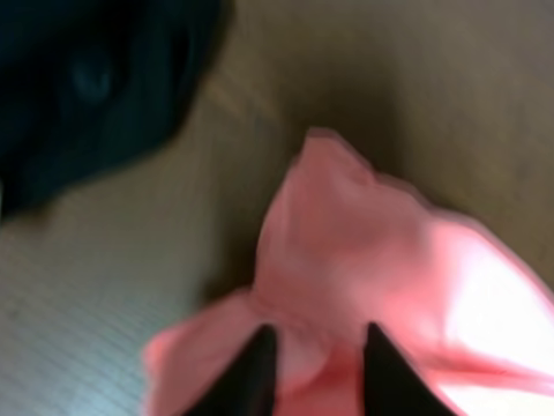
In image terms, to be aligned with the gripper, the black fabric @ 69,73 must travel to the right.
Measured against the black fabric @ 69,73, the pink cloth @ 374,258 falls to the right in the image.
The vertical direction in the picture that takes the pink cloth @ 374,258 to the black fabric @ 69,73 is up.
